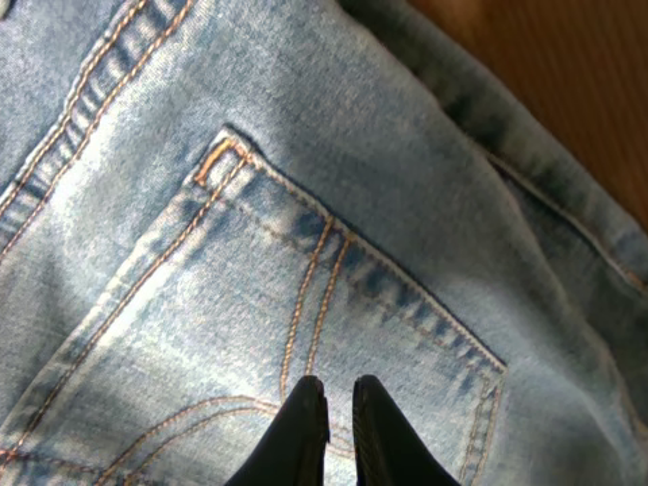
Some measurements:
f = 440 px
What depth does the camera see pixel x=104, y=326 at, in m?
0.141 m
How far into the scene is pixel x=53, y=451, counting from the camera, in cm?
13.8 cm
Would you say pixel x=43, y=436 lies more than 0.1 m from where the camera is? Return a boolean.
True
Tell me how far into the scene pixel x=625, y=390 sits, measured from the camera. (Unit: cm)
15.8 cm
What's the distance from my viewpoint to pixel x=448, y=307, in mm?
126 mm
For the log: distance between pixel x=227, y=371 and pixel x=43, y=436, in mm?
60 mm
